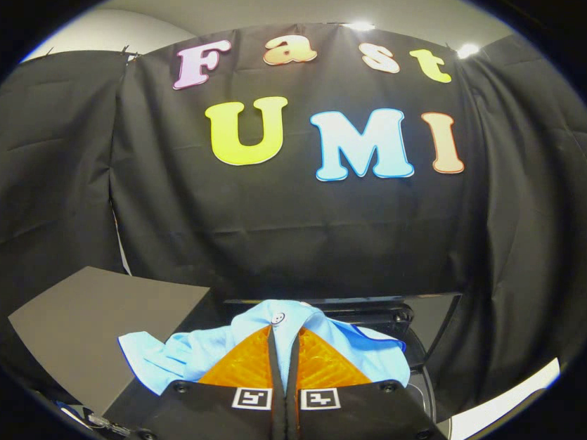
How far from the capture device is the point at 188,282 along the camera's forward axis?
3.027ft

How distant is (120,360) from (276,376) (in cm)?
22.7

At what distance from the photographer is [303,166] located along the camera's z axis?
2.677 ft

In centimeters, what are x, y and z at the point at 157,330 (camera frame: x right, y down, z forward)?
(-17.2, 15.7, 22.2)

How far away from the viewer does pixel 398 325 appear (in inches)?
10.46

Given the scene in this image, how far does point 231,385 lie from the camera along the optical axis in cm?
6.5

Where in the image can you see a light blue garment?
[163, 356]

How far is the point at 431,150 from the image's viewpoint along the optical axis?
739 mm

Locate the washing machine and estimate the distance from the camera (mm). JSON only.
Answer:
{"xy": [396, 317], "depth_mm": 264}

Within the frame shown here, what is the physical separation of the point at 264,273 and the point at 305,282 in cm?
16.8

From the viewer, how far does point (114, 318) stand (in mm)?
229

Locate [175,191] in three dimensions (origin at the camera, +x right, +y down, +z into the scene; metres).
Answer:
(-0.485, -0.142, 0.859)

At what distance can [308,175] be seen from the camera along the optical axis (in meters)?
0.816

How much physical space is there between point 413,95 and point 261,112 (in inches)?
24.66

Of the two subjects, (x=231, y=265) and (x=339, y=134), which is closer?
(x=339, y=134)

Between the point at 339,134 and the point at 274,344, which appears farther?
the point at 339,134

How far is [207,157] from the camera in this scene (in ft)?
2.766

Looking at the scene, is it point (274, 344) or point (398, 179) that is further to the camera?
point (398, 179)

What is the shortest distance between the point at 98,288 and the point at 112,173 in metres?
0.723
